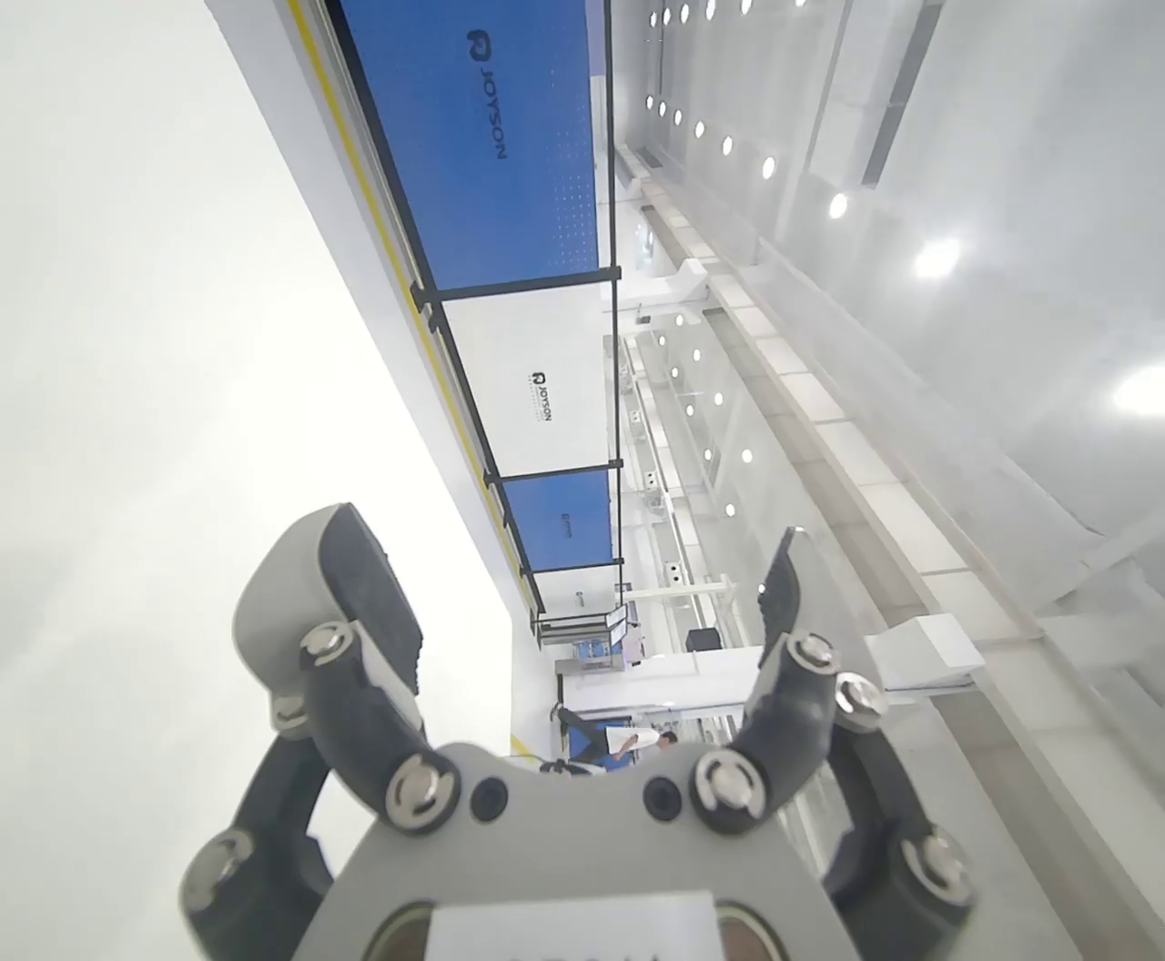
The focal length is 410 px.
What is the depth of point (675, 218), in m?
6.851
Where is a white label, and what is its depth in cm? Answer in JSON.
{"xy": [637, 925], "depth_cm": 4.7}
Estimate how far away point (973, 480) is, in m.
3.371
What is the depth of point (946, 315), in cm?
334.8
